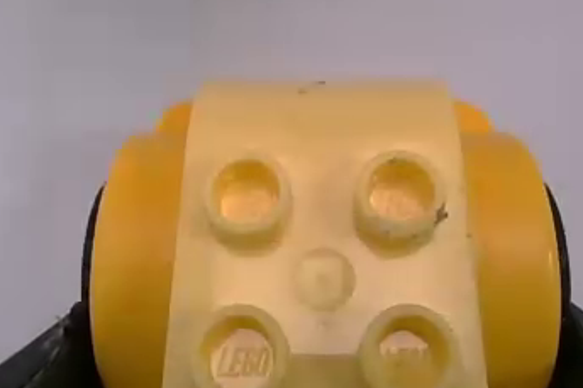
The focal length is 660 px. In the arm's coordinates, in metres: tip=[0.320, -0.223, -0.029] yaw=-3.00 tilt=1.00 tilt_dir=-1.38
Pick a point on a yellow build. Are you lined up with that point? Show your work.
Yellow build: at (326, 293)
Going straight down, the gripper lands at: (316, 344)
Gap right in the image ~ 0.004 m
Gap up in the image ~ -0.002 m
Image right, in the arm's axes = (cos(yaw), sin(yaw)) = (cos(-3.00), sin(-3.00)) = (-0.990, -0.141)
Image up, in the arm's axes = (-sin(yaw), cos(yaw)) = (0.141, -0.990)
Move = gap right * image right + gap up * image up = 0.004 * (-0.990, -0.141) + (-0.002) * (0.141, -0.990) = (-0.004, 0.001) m
Target = tip + move = (0.320, -0.223) + (-0.004, 0.001) = (0.316, -0.222) m
Distance to move = sqrt((-0.004)**2 + 0.001**2) = 0.004 m
Lined up (within 0.02 m)? 0.004 < 0.02, so yes
